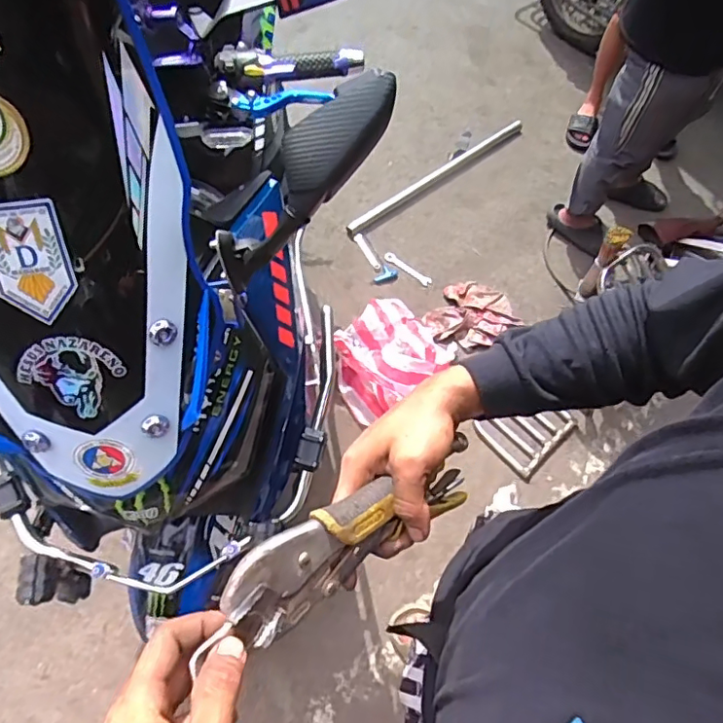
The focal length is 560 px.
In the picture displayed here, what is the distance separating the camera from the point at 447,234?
1967 mm

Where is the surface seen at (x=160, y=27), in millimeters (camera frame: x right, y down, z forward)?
(-244, -406, 655)

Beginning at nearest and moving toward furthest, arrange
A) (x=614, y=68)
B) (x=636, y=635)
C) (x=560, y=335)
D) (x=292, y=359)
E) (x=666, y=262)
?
(x=636, y=635) < (x=560, y=335) < (x=292, y=359) < (x=666, y=262) < (x=614, y=68)

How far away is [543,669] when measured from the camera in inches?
11.63

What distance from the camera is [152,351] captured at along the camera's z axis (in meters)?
0.628

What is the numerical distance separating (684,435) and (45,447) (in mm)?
662

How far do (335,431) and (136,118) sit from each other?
117.2 centimetres

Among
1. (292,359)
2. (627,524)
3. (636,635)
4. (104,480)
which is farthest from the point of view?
(292,359)

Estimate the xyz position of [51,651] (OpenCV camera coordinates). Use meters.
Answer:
(-0.723, 0.671, 1.393)

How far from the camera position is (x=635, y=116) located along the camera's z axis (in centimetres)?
138.5

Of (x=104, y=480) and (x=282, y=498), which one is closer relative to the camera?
(x=104, y=480)

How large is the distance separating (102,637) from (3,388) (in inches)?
39.14

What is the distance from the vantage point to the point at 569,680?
0.272m

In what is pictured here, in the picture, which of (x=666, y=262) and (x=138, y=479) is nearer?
(x=138, y=479)

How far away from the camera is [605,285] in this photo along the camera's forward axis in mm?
1491

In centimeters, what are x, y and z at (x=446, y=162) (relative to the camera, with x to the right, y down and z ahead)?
(32.6, -76.7, 207.8)

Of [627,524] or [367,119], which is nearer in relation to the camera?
[627,524]

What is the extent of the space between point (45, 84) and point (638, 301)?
2.588 feet

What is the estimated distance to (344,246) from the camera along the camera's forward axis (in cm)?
195.8

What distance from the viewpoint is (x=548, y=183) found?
6.823ft

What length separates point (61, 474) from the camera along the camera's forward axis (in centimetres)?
70.6

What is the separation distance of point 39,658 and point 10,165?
130.4 centimetres

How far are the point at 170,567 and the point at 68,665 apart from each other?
1.916 ft
